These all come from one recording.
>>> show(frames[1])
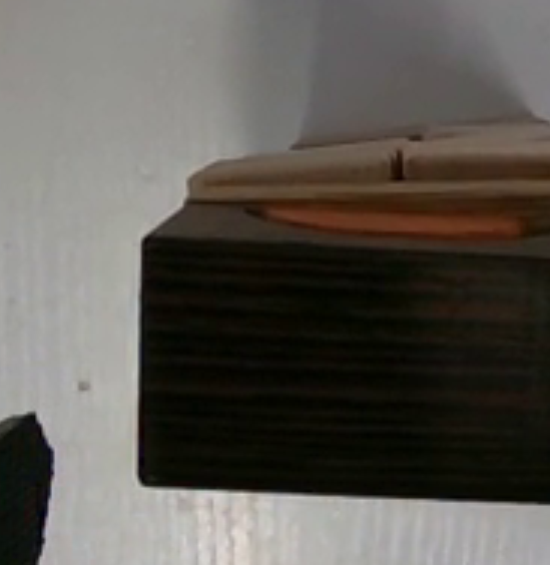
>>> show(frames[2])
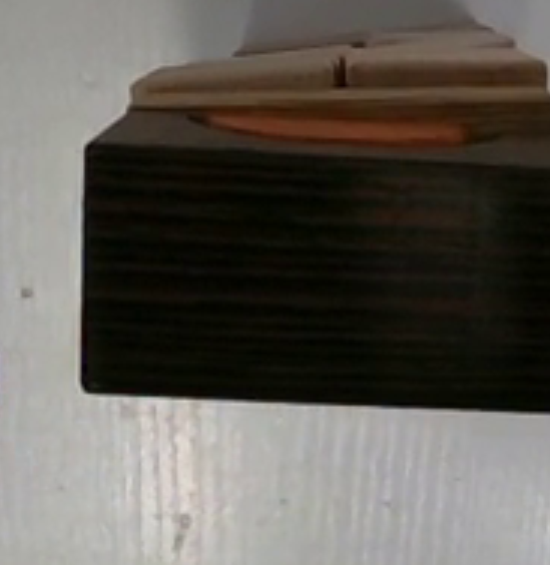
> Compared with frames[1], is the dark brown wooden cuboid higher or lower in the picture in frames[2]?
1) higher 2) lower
1
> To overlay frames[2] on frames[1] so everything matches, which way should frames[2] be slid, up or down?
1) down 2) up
1
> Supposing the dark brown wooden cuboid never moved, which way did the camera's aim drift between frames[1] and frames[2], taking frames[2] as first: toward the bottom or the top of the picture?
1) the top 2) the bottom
1
